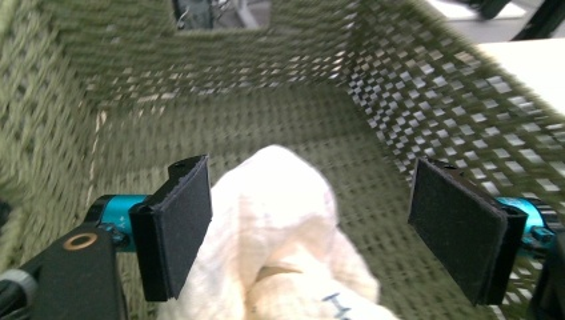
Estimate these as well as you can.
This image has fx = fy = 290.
what is distance of pixel (361, 204) to the camera
I need it in inches.
9.0in.

Could you work out the distance between pixel (325, 103) and pixel (12, 148) in inches?
9.6in.

What is the distance between pixel (56, 167) and pixel (361, 204), measured point to point in inches?
8.2in.

whether pixel (12, 148) is farther from the viewer than pixel (388, 50)
No.

